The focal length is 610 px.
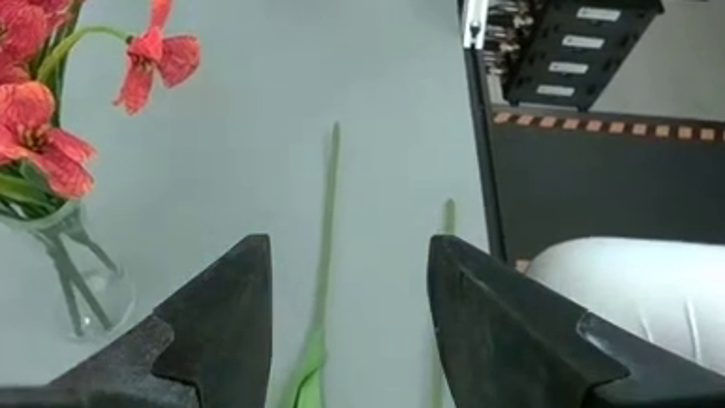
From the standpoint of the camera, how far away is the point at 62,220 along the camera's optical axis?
0.30m

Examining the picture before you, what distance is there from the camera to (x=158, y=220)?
1.500 feet

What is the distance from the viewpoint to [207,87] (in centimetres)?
53.3

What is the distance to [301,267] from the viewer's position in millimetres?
456

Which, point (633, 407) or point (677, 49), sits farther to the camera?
point (677, 49)

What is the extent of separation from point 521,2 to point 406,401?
1.628ft

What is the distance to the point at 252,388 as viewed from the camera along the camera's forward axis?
85 mm

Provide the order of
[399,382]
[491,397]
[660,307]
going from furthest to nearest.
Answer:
[660,307]
[399,382]
[491,397]

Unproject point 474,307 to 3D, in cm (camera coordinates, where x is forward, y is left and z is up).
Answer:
(8.7, -1.5, -1.4)

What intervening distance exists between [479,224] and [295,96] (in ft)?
0.64

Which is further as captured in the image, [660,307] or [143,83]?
[660,307]

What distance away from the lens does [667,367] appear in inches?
2.62

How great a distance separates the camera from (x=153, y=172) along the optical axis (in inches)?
18.82

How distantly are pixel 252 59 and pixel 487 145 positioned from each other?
0.23 m

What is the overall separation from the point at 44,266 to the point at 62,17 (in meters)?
0.28

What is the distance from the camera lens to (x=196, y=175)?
0.48m

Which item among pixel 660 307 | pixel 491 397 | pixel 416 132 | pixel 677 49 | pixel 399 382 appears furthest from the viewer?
pixel 677 49

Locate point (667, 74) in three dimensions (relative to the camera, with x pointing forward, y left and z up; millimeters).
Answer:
(1954, -933, 404)

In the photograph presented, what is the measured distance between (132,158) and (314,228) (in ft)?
0.53

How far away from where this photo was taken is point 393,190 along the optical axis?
19.87 inches

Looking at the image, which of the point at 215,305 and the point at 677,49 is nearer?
the point at 215,305

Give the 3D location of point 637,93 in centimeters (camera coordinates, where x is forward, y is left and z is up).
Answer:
(189.0, -81.4, 33.5)

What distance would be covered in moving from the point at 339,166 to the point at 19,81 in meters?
0.33
